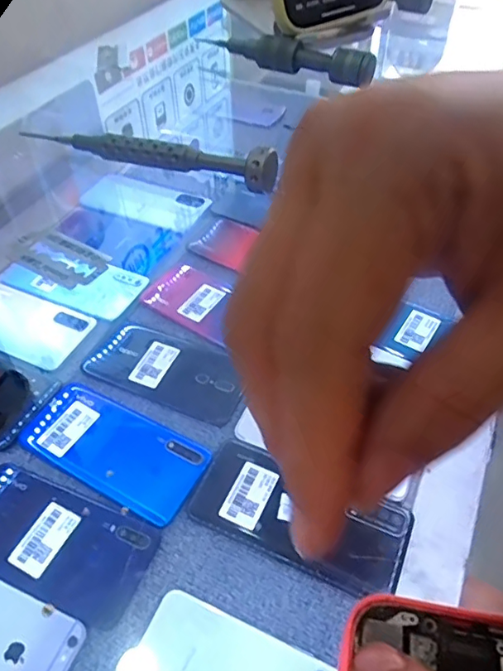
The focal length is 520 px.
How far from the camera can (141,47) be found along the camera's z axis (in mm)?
1911

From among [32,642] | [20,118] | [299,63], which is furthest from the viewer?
[20,118]

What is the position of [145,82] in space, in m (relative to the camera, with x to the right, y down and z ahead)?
(-0.408, -0.969, 1.987)

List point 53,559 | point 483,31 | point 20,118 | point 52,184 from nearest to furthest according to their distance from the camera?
1. point 53,559
2. point 483,31
3. point 20,118
4. point 52,184

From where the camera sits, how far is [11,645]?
1.143 feet

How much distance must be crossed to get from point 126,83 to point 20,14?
1.321 ft

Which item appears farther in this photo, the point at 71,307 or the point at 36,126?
the point at 36,126

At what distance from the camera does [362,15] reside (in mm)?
308

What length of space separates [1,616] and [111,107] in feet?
6.31

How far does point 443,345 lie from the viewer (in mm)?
97

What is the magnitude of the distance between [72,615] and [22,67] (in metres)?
1.65

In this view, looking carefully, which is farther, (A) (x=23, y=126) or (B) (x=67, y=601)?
(A) (x=23, y=126)

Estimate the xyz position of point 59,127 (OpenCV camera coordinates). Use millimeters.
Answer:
(-629, -681, 1702)

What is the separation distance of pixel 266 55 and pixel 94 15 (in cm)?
192.6

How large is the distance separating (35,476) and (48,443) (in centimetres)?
3.0

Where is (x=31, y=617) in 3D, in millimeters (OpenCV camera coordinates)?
(-153, 196, 360)

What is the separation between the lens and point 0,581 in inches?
14.84

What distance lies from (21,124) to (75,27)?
1.714 ft

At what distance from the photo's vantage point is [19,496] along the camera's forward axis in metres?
0.42

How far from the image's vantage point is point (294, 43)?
0.29 meters

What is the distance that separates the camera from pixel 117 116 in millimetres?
1950

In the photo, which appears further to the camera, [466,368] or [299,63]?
[299,63]

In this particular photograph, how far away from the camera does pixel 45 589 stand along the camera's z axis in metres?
0.37
